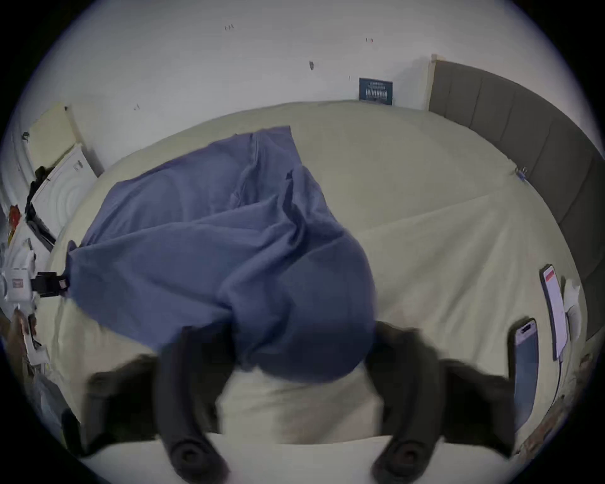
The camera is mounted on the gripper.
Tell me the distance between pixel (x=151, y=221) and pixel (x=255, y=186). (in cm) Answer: Approx. 21.9 centimeters
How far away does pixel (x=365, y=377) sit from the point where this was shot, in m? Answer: Approx. 0.099 meters
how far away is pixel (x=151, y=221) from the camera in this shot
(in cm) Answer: Approx. 26.2 centimeters
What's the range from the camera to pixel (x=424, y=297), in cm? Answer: Approx. 12.7 centimeters
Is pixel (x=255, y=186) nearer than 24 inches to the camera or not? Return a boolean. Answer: True
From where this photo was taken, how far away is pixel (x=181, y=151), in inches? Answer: Approx. 15.7 inches
